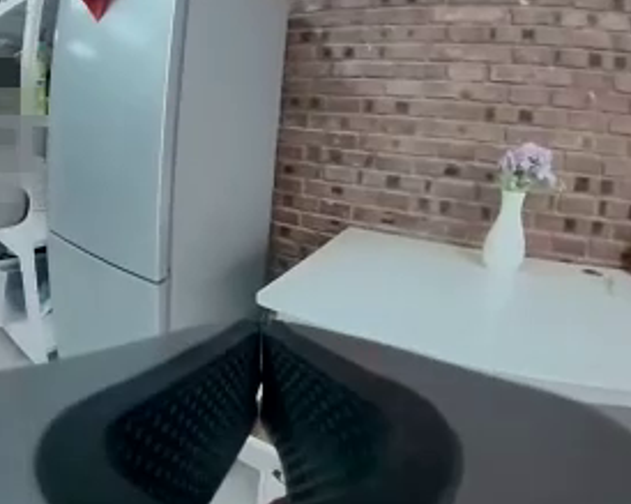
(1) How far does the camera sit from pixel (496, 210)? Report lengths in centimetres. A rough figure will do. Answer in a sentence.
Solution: The estimated depth of pixel (496, 210) from the camera is 99 centimetres.
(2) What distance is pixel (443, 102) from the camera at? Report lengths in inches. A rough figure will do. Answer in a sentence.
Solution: The camera is separated from pixel (443, 102) by 37 inches.
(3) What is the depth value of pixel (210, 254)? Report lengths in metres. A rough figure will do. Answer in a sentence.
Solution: The camera is separated from pixel (210, 254) by 0.92 metres.
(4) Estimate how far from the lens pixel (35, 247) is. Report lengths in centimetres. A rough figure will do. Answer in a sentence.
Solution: Pixel (35, 247) sits 102 centimetres from the camera.
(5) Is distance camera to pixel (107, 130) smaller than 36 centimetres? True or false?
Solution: false
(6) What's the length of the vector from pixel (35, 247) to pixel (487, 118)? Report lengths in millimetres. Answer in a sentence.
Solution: The 3D distance between pixel (35, 247) and pixel (487, 118) comes to 1539 millimetres.
